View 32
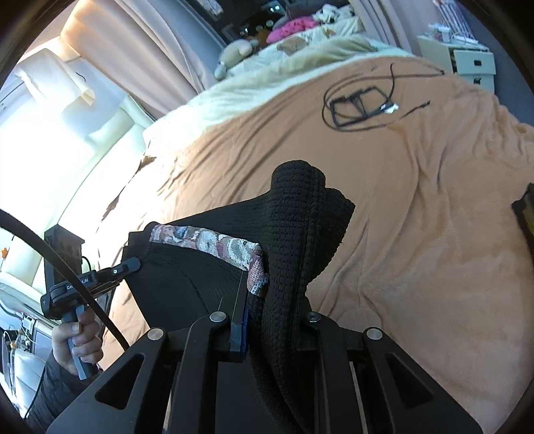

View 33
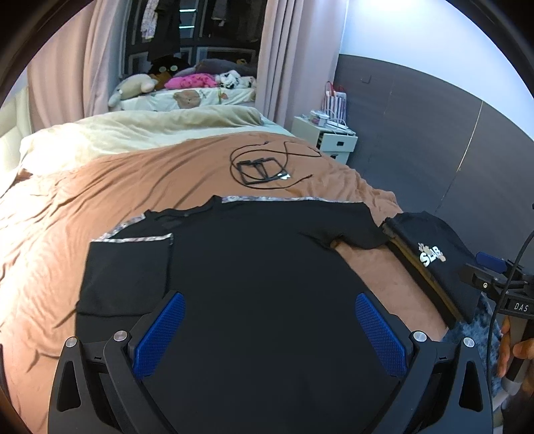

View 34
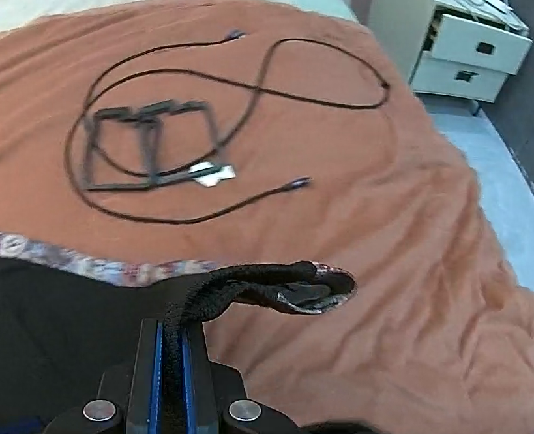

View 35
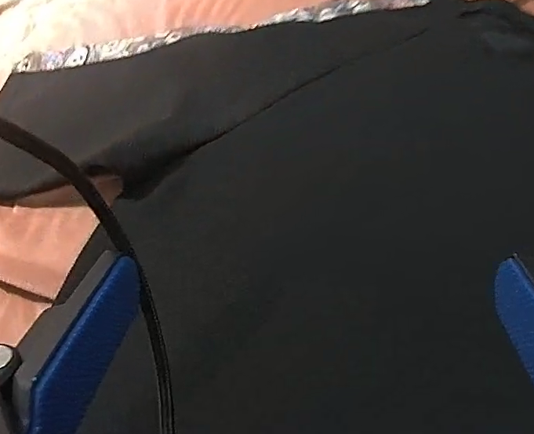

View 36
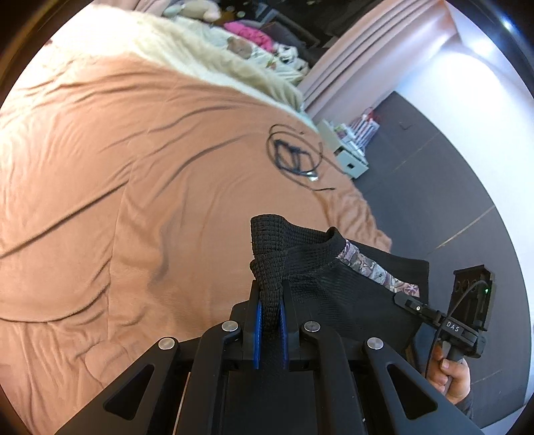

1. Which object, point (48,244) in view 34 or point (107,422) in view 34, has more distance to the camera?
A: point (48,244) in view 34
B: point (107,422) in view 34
A: point (48,244) in view 34
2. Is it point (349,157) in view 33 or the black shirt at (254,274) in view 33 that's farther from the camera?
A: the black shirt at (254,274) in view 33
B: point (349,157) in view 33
B: point (349,157) in view 33
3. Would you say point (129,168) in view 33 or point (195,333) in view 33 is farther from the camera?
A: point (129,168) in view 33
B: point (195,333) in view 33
A: point (129,168) in view 33
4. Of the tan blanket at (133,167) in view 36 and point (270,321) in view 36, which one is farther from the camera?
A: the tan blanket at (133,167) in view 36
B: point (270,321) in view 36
A: the tan blanket at (133,167) in view 36
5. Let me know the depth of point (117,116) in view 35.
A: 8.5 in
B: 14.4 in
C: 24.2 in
B: 14.4 in
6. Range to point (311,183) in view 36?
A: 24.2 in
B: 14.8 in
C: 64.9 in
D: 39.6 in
A: 24.2 in
